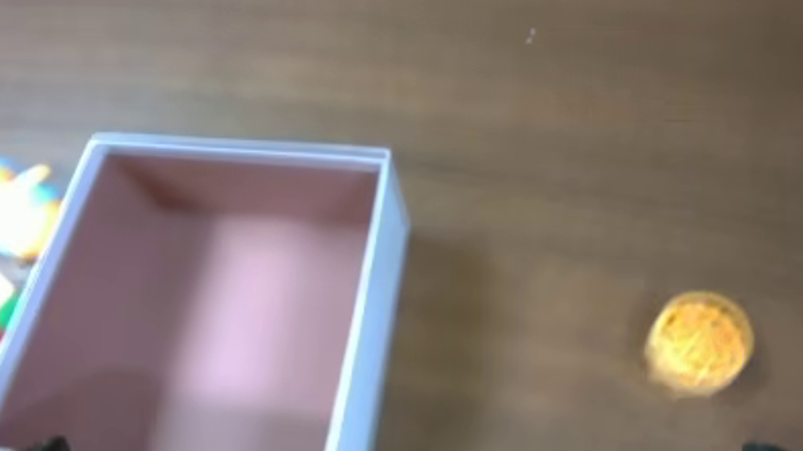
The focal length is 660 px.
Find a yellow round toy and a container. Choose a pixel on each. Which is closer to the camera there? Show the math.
Yellow round toy: pixel (698, 340), depth ≈ 37.0 cm
Container: pixel (194, 352), depth ≈ 42.9 cm
Comparison: 37.0 < 42.9
Closer to the camera: yellow round toy
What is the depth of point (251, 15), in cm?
56.5
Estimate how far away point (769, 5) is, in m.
0.504
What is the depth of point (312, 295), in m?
0.436
